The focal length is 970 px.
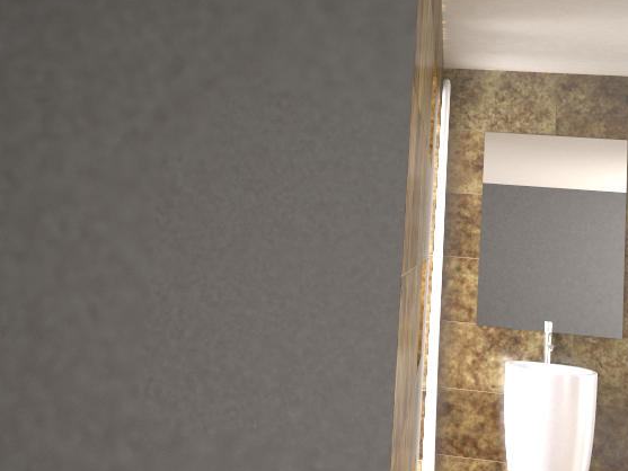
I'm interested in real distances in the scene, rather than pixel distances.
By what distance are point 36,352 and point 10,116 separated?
467 mm

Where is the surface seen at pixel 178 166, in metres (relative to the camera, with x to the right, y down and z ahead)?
(-0.26, -0.13, 1.88)

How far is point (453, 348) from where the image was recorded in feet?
18.3

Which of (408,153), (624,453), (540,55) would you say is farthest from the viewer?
(624,453)

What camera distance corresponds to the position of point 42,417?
6.26ft

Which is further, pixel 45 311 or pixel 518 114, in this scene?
pixel 518 114

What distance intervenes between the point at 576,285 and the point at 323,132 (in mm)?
3943

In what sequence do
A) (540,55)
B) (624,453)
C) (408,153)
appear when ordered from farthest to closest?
(624,453) → (540,55) → (408,153)

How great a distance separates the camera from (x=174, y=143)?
74.0 inches

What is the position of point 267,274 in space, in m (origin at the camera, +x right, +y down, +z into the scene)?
(-0.09, 0.07, 1.85)

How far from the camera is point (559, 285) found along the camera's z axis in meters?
5.51

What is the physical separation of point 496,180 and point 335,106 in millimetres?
3845

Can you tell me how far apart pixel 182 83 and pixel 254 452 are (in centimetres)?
70

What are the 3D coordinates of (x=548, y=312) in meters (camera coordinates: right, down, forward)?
(1.27, 0.40, 5.52)

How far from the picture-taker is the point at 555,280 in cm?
551

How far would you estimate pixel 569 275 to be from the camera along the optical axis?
5.50m

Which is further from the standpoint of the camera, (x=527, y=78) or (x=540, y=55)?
(x=527, y=78)

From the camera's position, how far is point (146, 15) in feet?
6.20

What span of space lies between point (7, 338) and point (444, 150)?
2955 mm

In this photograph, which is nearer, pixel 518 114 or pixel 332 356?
pixel 332 356

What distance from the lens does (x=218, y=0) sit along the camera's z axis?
1.87 m

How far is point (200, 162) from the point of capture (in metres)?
1.87

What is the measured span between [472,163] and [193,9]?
3875 mm
